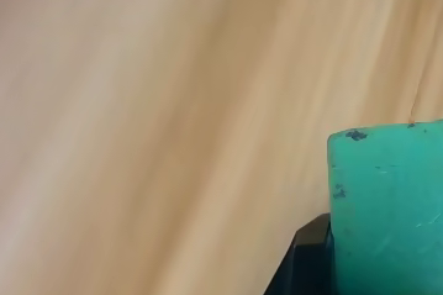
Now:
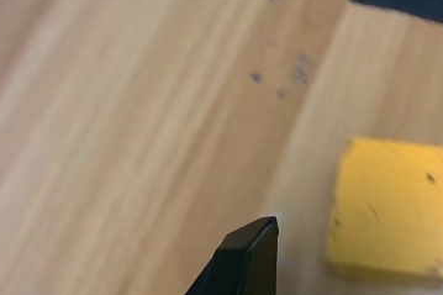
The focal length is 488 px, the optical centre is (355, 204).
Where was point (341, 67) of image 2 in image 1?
out of view
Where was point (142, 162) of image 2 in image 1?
out of view
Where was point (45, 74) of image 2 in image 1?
out of view
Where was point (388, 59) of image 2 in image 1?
out of view
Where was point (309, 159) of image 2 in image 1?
out of view
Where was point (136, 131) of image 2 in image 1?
out of view
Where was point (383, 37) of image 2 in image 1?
out of view
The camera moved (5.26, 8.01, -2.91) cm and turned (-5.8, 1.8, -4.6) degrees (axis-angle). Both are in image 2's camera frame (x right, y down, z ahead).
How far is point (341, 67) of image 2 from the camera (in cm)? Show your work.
In image 1: out of view, so can't triangulate
Depth: about 21.2 cm
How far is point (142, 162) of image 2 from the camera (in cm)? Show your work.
In image 1: out of view, so can't triangulate
Depth: about 21.0 cm
